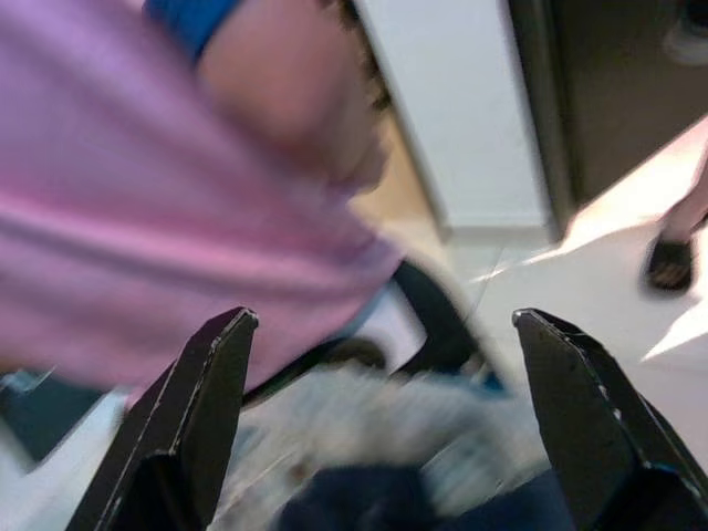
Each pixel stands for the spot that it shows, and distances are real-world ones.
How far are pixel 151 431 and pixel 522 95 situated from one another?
3.795 feet

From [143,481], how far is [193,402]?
1.3 cm

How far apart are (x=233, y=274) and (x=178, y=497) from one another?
0.244 meters

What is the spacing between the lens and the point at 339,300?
37.8cm

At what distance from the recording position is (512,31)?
3.128ft

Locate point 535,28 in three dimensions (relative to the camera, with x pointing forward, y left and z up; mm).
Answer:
(924, -366, 483)

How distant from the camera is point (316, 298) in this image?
0.361m

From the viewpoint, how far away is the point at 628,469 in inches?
2.67

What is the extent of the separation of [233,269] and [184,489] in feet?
0.795

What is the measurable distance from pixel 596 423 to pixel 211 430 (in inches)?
2.62

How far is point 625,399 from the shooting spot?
7.5cm

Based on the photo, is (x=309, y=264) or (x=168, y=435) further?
(x=309, y=264)

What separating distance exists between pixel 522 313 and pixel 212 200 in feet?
0.701

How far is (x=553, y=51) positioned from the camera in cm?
94.7

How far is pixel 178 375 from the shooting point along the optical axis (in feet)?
0.255

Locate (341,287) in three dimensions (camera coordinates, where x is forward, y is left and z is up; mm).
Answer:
(368, 13, -19)

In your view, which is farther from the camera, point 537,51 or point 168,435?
point 537,51

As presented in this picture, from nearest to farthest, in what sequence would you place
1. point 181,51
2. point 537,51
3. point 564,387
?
point 564,387, point 181,51, point 537,51

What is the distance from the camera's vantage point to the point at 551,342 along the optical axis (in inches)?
3.79

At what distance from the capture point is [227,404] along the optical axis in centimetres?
8.7

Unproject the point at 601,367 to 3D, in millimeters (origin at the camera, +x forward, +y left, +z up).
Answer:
(81, -44, -19)

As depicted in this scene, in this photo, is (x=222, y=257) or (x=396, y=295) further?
(x=396, y=295)

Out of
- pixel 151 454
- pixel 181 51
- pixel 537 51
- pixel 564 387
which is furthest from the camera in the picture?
pixel 537 51
